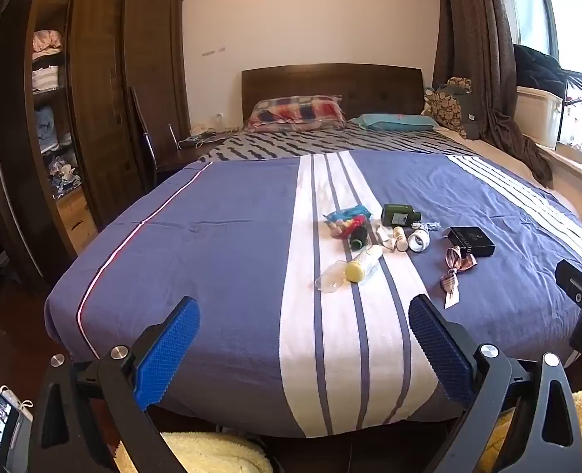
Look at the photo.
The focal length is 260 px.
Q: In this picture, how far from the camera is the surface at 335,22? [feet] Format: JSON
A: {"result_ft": 4.9}
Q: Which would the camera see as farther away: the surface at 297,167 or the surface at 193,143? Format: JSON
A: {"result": "surface at 193,143"}
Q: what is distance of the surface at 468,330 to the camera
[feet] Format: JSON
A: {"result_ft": 0.8}
